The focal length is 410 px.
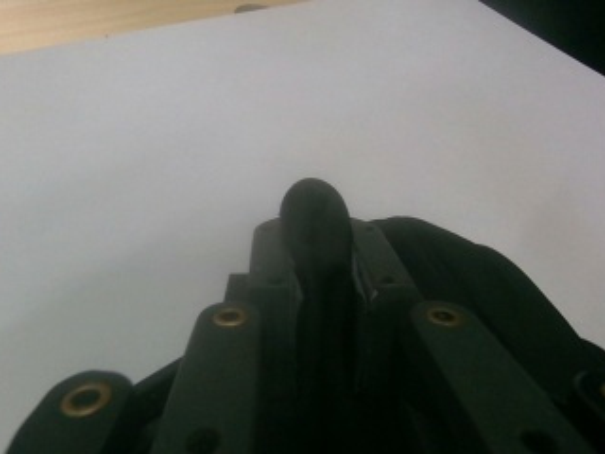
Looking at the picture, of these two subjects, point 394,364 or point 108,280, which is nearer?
point 394,364

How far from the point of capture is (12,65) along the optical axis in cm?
21.2

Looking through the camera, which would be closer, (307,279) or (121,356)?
(307,279)

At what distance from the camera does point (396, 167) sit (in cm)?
24.8

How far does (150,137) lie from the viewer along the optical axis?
208mm

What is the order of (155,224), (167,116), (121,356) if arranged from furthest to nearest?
(167,116), (155,224), (121,356)

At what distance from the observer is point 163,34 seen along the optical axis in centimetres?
26.6

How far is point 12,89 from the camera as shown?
20.1 centimetres

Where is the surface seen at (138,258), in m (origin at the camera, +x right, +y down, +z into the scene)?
(-0.068, 0.013, 0.166)

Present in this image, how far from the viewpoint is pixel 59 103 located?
8.06 inches

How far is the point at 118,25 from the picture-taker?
297 millimetres

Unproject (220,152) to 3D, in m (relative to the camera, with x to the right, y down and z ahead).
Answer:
(-0.044, -0.040, 0.216)

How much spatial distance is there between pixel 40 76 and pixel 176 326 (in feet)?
0.54

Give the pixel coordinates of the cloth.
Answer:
(314,214)

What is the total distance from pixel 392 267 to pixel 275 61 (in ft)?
0.77

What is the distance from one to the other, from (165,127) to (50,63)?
79mm

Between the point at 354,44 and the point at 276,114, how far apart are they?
12.3 centimetres

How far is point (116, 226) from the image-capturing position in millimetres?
172
